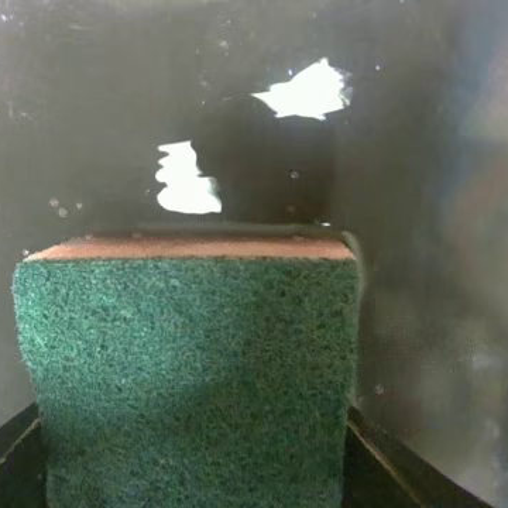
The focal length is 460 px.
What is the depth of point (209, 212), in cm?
9.6
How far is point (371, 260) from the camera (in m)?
0.094
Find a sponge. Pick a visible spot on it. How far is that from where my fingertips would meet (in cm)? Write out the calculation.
Where the fingertips would meet: pixel (189, 420), depth ≈ 9.5 cm
Sponge: pixel (186, 333), depth ≈ 7.1 cm
Ahead = object depth - fingertip depth = 7.1 - 9.5 = -2.4 cm
Right of the fingertips ≈ 0.0 cm
Down from the fingertips ≈ -2.2 cm
Straight-line distance = √(ahead² + right² + down²) = √((-2.4)² + 0.0² + (-2.2)²) = 3.3 cm
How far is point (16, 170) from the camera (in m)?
0.101
